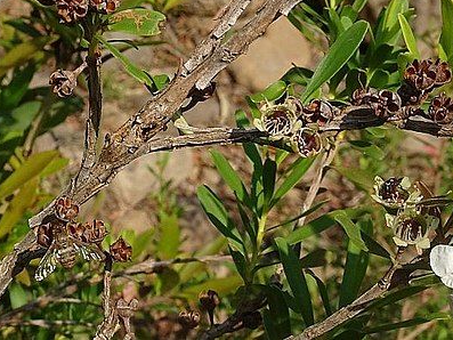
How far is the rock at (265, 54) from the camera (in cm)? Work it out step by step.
Opposite edges: (244, 88), (300, 31)
True size ≈ 3.6 cm
Size in pixels = sqrt((300 - 244)^2 + (88 - 31)^2) = 80 px
Focal length ≈ 3160 px
Distance from the camera = focal length * true size / size in pixels = 3160 * 3.6 / 80 = 142.2 cm
